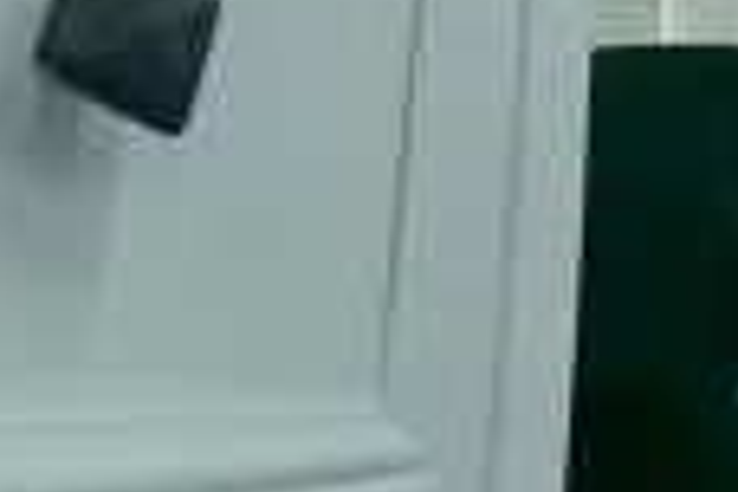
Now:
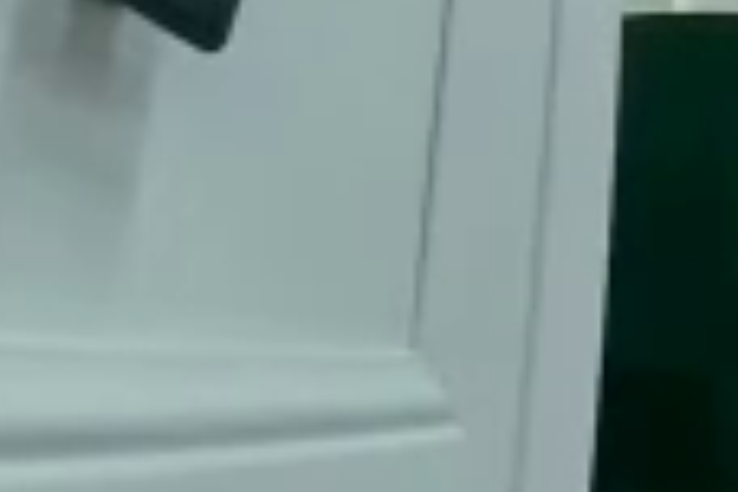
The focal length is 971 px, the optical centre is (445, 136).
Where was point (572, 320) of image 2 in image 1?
[541, 365]
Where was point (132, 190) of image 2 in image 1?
[103, 267]
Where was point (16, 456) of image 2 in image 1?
out of view
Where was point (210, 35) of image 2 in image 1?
[171, 120]
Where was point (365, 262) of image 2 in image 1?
[332, 320]
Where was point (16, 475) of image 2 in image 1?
out of view
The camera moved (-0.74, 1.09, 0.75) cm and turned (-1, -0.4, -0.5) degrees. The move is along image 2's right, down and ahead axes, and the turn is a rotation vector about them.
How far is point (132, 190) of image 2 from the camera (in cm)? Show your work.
Same point in image 1: (103, 267)
Lens distortion: too large to triangulate
Depth ≈ 16.8 cm
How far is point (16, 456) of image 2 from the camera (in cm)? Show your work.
Same point in image 1: out of view, so can't triangulate
Depth ≈ 13.8 cm
